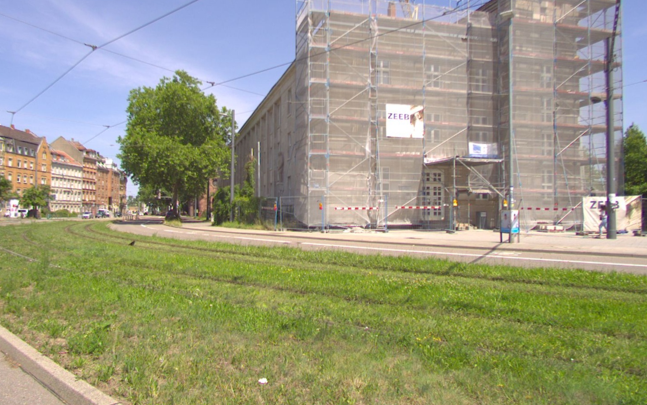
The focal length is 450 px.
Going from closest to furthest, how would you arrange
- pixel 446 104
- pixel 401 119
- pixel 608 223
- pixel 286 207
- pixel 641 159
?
pixel 608 223, pixel 401 119, pixel 446 104, pixel 286 207, pixel 641 159

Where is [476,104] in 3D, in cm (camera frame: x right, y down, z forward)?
(1000, -629, 3086)

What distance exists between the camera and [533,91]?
28.5 m

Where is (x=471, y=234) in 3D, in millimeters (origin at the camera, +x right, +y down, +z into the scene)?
(7985, 1649, 25417)

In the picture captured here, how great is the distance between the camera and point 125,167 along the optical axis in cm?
4739

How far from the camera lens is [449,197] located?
2997 cm

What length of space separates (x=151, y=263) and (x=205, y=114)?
40.4m

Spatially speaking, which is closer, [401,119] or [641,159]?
[401,119]

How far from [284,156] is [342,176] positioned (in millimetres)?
11394

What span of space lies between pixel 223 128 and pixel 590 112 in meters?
36.9

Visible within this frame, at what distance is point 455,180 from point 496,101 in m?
9.19

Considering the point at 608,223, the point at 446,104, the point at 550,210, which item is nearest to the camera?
the point at 608,223

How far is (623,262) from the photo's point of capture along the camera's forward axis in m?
13.1

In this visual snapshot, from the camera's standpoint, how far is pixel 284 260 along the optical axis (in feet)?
42.7

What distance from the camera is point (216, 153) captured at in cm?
4867

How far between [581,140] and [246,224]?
72.2 ft

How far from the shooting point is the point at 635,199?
2511cm

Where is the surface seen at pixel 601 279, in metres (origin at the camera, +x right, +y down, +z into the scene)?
(5.26, 1.43, 9.17)

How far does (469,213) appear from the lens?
30.5 meters

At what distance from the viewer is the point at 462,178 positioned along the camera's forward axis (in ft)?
99.8

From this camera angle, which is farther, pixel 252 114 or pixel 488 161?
pixel 252 114

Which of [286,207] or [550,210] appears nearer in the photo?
[550,210]

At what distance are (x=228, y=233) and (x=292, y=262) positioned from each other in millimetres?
16336
